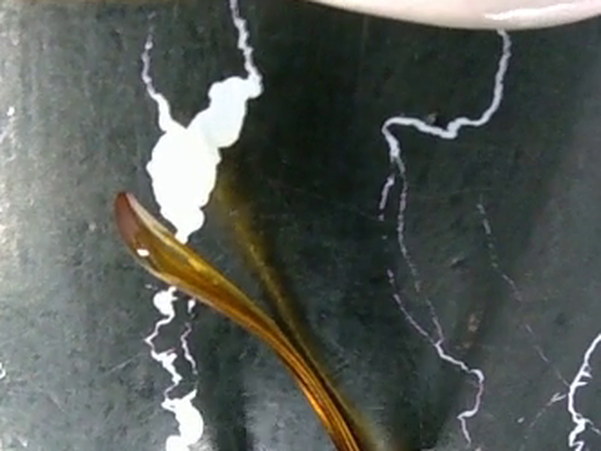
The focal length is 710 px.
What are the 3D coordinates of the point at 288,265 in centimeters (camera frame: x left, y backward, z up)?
(0.2, -11.1, -0.6)

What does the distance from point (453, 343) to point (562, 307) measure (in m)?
0.020

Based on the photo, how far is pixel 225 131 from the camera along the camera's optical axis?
0.102m

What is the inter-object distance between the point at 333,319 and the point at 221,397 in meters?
0.023

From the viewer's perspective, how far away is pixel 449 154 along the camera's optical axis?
106 mm

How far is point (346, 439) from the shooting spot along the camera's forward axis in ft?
0.404

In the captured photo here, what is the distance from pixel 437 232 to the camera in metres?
0.110

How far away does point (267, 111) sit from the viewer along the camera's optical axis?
0.101m

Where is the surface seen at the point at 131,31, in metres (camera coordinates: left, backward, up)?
(0.022, -0.094, 0.025)

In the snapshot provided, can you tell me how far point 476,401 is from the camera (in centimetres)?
12.4

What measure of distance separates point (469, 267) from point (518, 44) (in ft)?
0.114

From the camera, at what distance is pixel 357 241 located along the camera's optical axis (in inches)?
4.33

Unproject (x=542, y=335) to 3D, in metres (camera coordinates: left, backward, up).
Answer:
(-0.042, -0.119, -0.019)

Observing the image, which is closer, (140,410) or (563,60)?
(563,60)

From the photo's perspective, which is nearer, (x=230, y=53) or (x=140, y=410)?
(x=230, y=53)

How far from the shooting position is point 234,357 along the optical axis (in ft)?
0.386

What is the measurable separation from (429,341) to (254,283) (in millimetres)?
31

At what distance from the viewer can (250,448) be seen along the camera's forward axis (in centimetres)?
12.5

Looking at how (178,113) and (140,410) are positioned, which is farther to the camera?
(140,410)

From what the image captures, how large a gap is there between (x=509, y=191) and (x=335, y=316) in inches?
1.33
